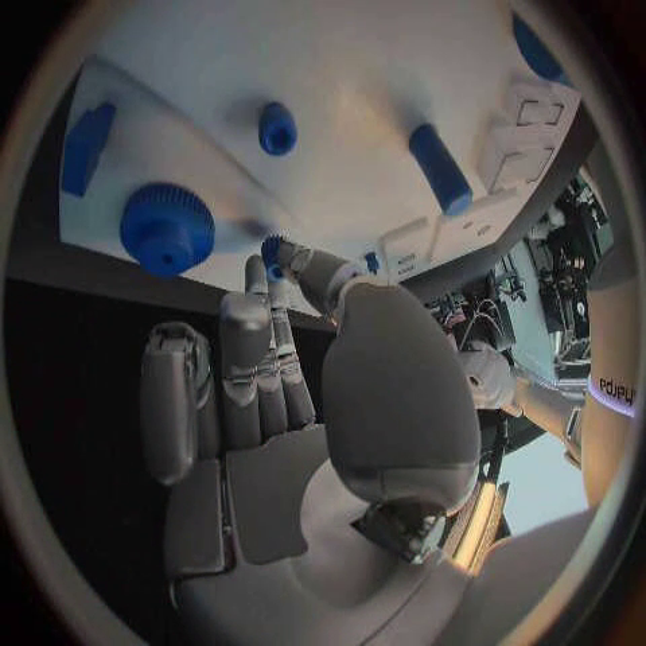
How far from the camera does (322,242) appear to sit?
0.158 metres

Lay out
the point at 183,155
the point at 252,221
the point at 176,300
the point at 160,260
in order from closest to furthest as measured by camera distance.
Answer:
the point at 183,155 < the point at 160,260 < the point at 252,221 < the point at 176,300

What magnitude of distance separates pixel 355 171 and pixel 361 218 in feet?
0.163

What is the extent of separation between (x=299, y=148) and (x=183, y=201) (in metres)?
0.065

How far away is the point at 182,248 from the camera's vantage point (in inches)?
3.29

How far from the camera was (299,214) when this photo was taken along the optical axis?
0.366 ft

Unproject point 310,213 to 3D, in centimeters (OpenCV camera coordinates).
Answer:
(-0.6, -5.9, 11.3)

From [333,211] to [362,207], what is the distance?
0.023 meters

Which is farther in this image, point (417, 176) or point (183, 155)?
point (417, 176)

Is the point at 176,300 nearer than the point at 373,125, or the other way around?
the point at 373,125

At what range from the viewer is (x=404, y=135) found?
0.066 metres

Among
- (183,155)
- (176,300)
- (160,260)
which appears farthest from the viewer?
(176,300)

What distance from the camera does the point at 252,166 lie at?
68mm

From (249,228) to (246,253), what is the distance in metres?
0.029

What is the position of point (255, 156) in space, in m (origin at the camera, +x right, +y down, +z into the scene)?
(-0.028, -0.059, 0.064)

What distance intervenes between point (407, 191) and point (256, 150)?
0.102m

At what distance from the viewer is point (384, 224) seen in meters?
0.148

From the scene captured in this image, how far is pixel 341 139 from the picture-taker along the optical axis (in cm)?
6.7

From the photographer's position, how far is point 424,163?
0.213 ft

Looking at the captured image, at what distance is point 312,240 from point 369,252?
7.6 centimetres

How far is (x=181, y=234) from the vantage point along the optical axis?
8.0 cm

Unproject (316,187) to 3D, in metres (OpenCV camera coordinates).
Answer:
(-0.001, -0.062, 0.093)
